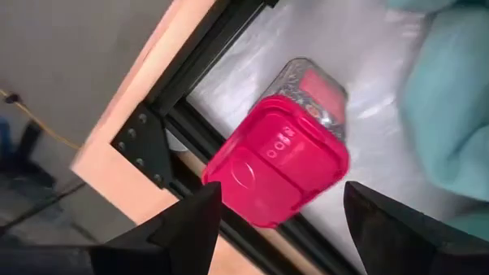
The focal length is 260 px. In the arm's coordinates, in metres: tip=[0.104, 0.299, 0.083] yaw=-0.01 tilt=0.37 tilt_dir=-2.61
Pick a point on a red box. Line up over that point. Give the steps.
Red box: at (279, 159)
Where the gripper would land: (287, 190)
Error right in the image ≈ -0.004 m
Error up in the image ≈ 0.014 m
Image right, in the arm's axes = (cos(yaw), sin(yaw)) = (cos(-0.01), sin(-0.01)) = (1.000, -0.010)
Image up, in the arm's axes = (-sin(yaw), cos(yaw)) = (0.010, 1.000)
Move = error right × image right + error up × image up = -0.004 × (1.000, -0.010) + 0.014 × (0.010, 1.000) = (-0.004, 0.014) m
Target = tip + move = (0.104, 0.299) + (-0.004, 0.014) = (0.100, 0.313) m
Length of the move = √((-0.004)² + 0.014²) = 0.015 m
Already lined up (within 0.02 m)? 0.015 < 0.02, so yes
